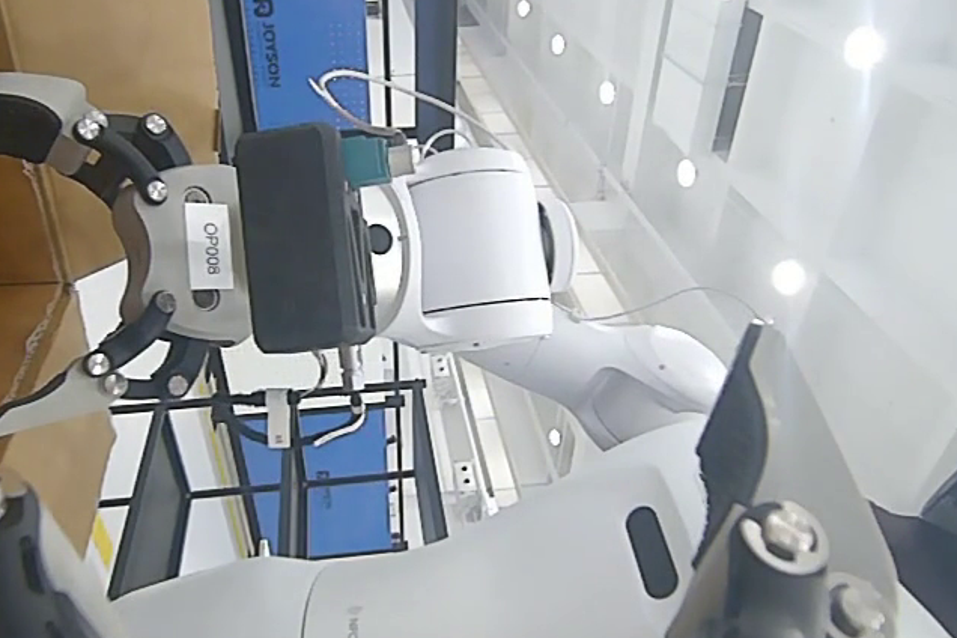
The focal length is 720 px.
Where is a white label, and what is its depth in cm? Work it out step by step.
Pixel: (206, 223)
Opposite edges: (207, 204), (212, 288)
Size in the image = √((212 − 207)² + (288 − 204)²) = 84 px
Real size ≈ 3.4 cm
Depth = focal length × real size ÷ size in the image = 720 × 3.4 ÷ 84 = 29.1 cm
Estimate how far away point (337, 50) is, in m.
3.114
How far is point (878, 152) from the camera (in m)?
4.097
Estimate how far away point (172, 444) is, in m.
1.912
